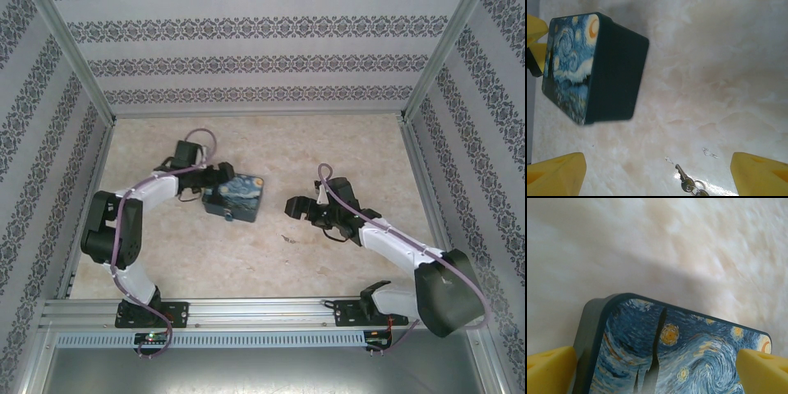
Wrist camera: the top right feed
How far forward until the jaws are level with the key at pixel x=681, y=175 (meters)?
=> 0.056 metres from the fingertips.
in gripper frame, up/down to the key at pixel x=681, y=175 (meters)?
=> A correction of 0.083 metres down.
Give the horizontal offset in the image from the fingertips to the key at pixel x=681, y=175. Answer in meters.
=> 0.027 metres to the right to line up with the key at pixel x=681, y=175.
